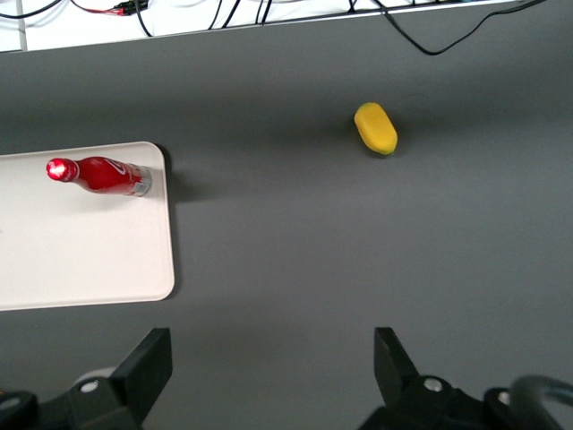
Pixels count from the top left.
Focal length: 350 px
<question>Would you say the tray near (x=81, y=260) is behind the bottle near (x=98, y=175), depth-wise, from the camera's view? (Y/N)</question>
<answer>Y</answer>
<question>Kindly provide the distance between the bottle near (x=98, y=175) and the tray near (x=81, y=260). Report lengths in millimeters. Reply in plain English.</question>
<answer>Measured in 3D, the distance from the bottle near (x=98, y=175) to the tray near (x=81, y=260) is 219 millimeters.</answer>
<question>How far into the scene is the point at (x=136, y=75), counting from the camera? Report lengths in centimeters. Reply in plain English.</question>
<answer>Measured from the camera, the point at (x=136, y=75) is 58.0 centimeters away.</answer>
